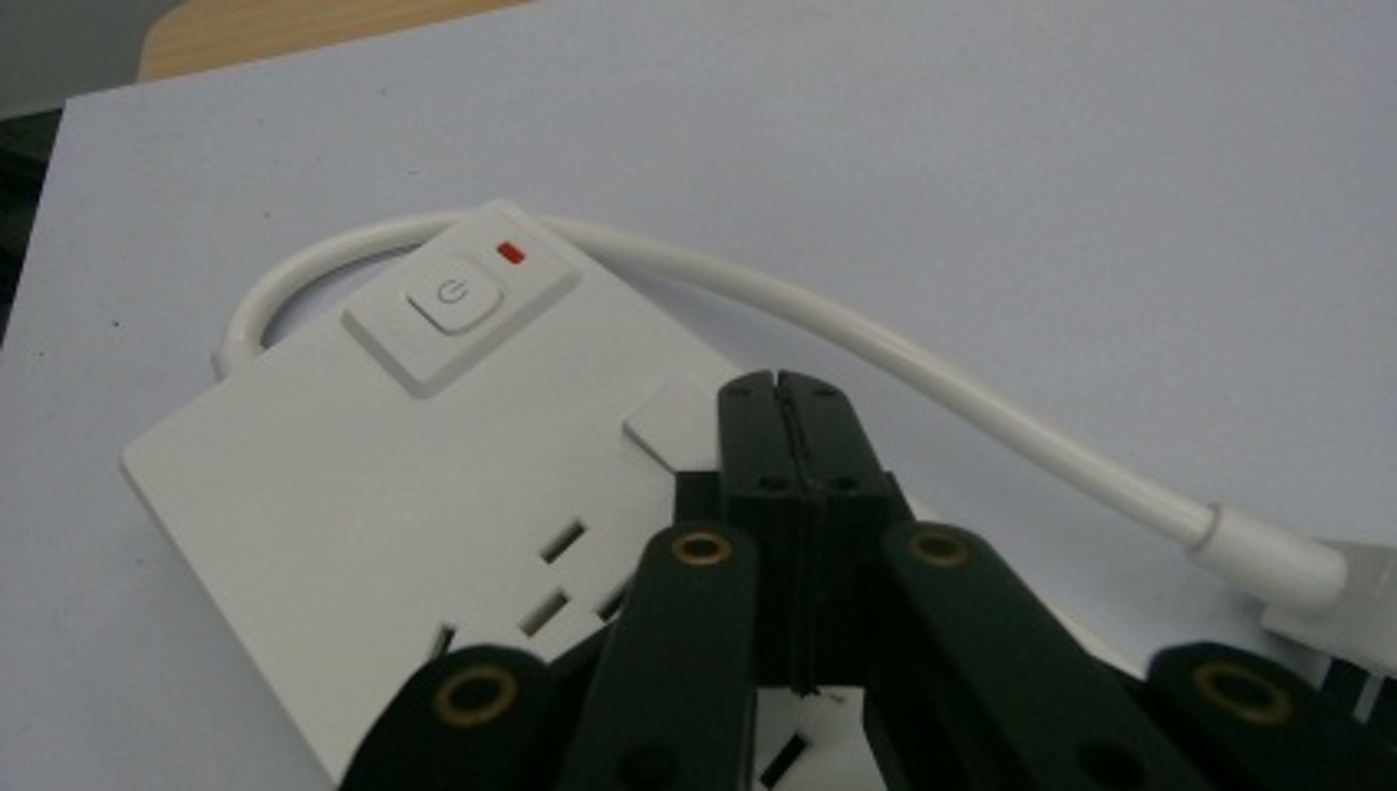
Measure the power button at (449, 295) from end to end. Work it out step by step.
Actual span ~ 1.3 cm
Endpoints: (427, 318), (476, 269)
Span in pixels = sqrt((476 - 427)**2 + (318 - 269)**2) = 69 px
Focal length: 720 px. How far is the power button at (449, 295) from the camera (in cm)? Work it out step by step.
Depth = focal length * actual span / span in pixels = 720 * 1.3 / 69 = 13.6 cm
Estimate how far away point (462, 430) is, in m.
0.121
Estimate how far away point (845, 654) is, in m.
0.078
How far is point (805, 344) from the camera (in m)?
0.159
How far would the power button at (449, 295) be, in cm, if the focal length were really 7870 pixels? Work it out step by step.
Depth = focal length * actual span / span in pixels = 7870 * 1.3 / 69 = 148.3 cm
